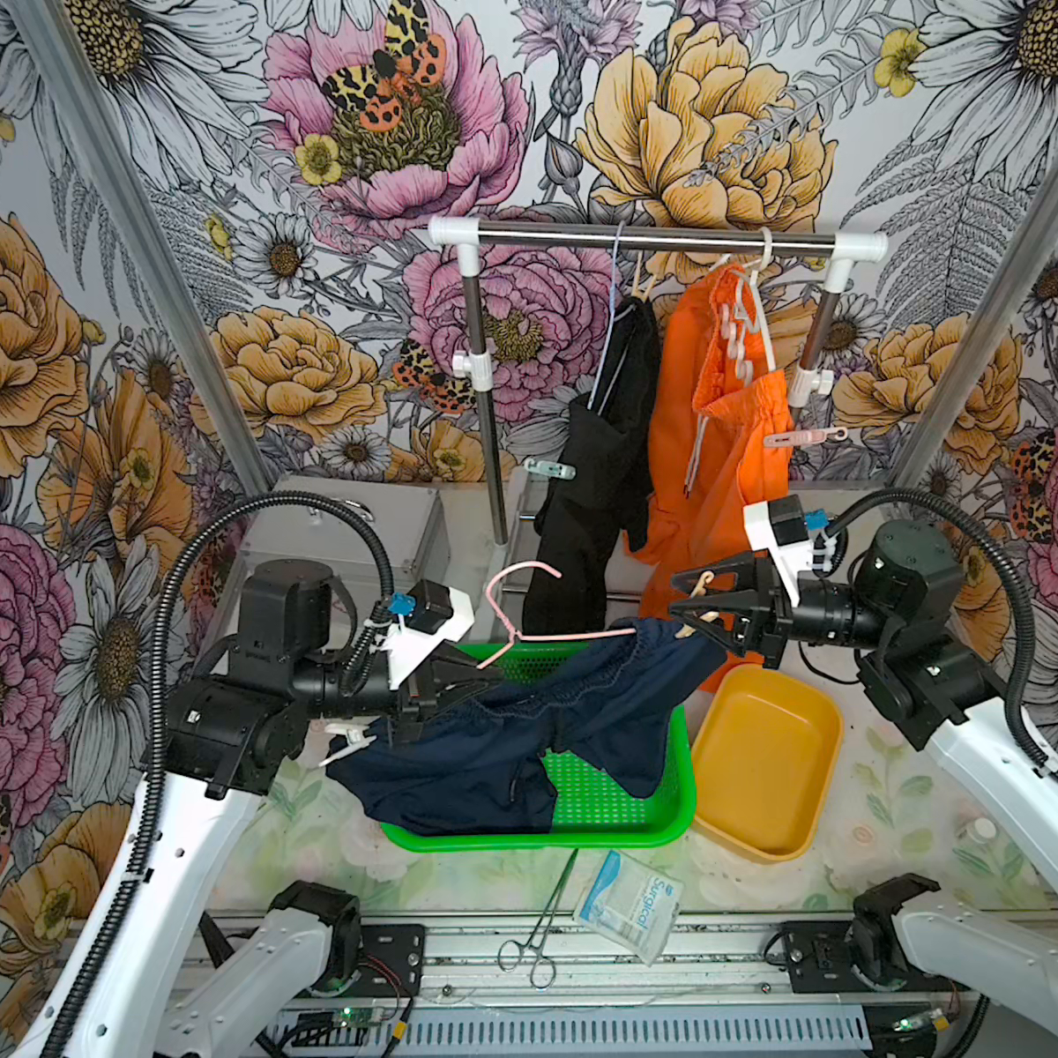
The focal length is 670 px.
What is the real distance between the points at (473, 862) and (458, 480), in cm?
69.0
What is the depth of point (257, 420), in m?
1.157
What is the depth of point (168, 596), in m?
0.432
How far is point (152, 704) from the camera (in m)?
0.427
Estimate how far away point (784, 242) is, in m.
0.676
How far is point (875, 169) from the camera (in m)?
0.866
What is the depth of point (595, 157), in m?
0.854
